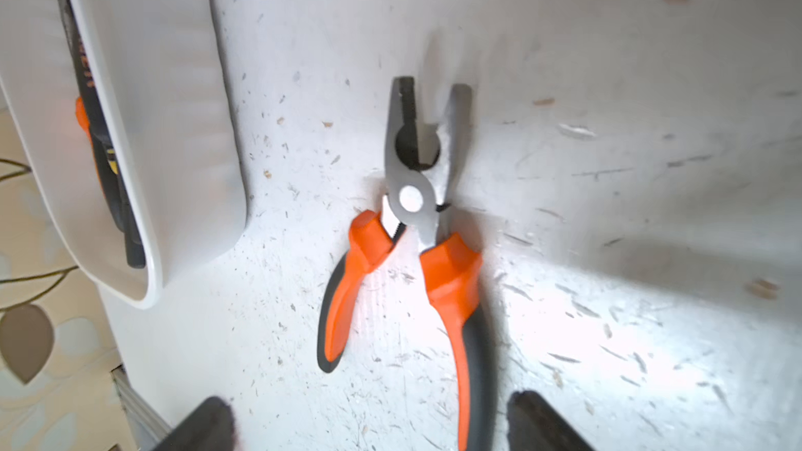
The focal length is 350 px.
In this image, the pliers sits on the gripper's right.
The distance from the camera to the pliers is 0.122 meters.
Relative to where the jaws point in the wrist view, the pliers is 0.044 meters up.
